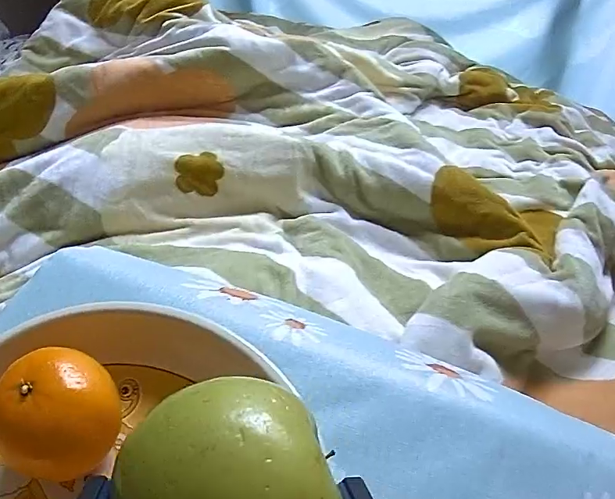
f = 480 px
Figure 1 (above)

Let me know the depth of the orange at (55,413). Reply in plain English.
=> Depth: 15.3 centimeters.
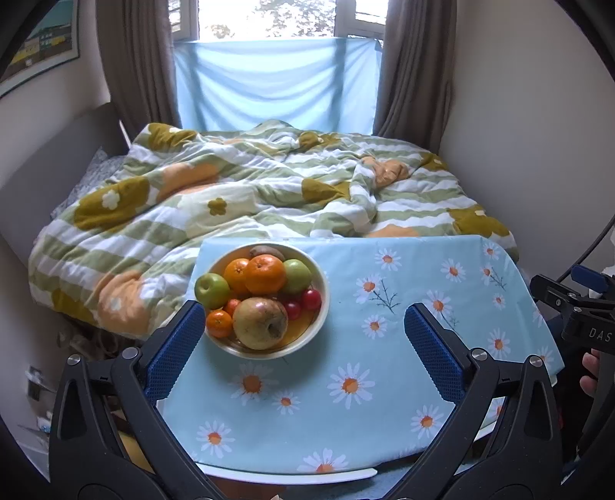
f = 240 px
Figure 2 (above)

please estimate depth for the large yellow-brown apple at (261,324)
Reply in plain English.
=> That's 26.3 centimeters.
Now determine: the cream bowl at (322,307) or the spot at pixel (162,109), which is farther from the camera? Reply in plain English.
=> The spot at pixel (162,109) is farther.
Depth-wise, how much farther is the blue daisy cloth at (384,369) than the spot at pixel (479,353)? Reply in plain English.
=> Something like 22.3 centimeters.
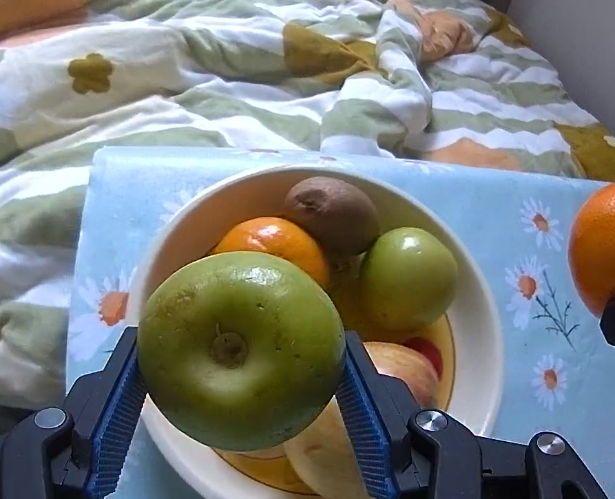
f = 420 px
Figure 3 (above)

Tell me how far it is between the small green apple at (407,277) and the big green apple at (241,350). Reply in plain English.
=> ~13.5 centimeters
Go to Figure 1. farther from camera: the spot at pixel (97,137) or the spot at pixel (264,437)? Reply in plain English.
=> The spot at pixel (97,137) is further.
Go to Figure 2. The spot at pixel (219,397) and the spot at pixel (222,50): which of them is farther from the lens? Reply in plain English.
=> I'd go with the spot at pixel (222,50).
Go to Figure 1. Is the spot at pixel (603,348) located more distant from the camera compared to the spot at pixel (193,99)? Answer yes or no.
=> No.
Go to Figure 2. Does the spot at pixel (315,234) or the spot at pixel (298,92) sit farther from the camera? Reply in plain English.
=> Farther: the spot at pixel (298,92)
